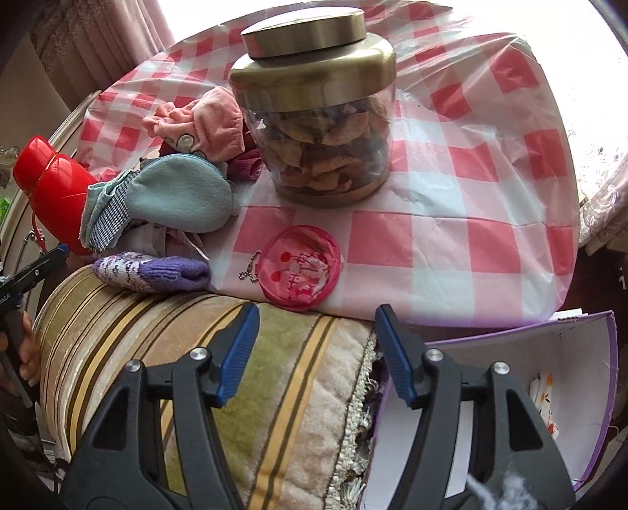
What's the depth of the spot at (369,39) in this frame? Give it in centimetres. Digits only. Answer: 12.7
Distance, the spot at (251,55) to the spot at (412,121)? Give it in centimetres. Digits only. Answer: 23.4
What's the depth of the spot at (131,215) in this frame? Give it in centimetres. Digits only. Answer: 19.6
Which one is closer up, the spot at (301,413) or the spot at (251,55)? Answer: spot at (301,413)
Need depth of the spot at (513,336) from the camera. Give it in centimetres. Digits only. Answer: 14.3
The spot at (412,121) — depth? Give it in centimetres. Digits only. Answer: 28.2
